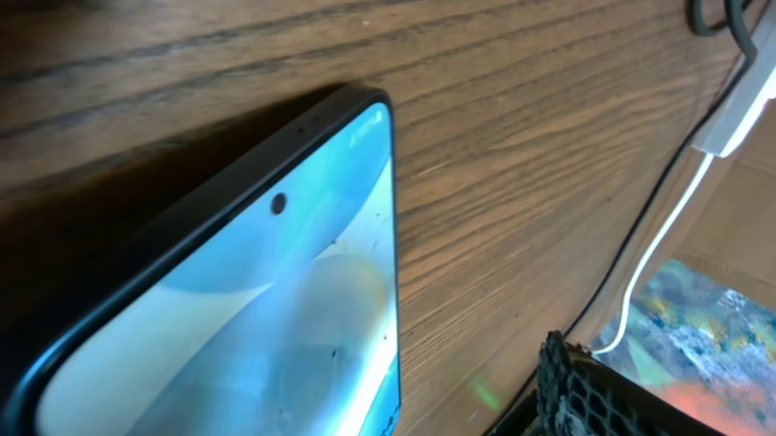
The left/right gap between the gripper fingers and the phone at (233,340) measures 3 cm left.
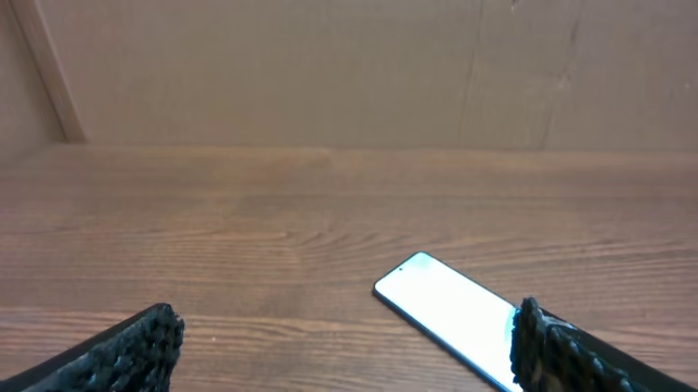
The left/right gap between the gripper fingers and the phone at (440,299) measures 8 cm right.
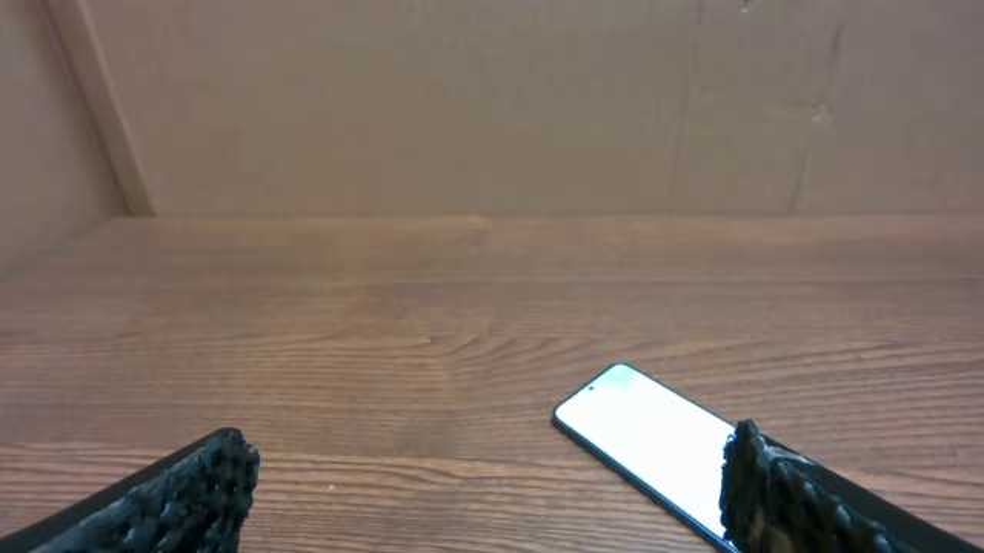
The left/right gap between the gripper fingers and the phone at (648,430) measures 10 cm right.
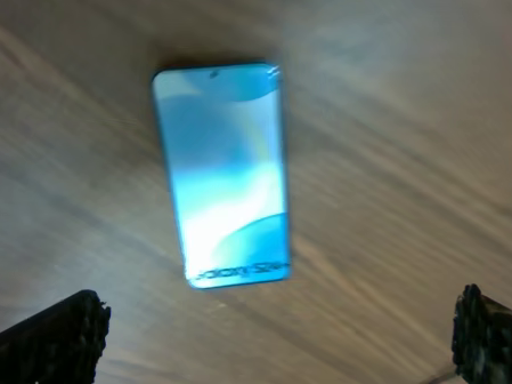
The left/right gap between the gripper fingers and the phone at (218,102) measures 4 cm left.
